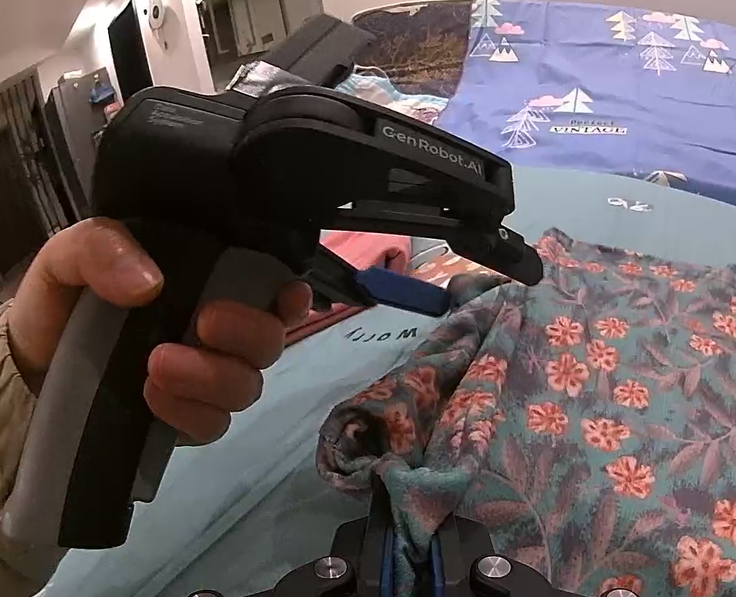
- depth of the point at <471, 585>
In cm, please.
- Looks like 6.6 cm.
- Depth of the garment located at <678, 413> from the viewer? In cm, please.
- 11.9 cm or so.
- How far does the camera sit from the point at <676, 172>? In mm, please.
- The camera is 539 mm from the point at <676, 172>.
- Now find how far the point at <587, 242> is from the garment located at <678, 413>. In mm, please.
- That's roughly 168 mm.
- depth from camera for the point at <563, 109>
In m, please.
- It's about 0.815 m away.
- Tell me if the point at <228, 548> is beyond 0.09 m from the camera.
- yes
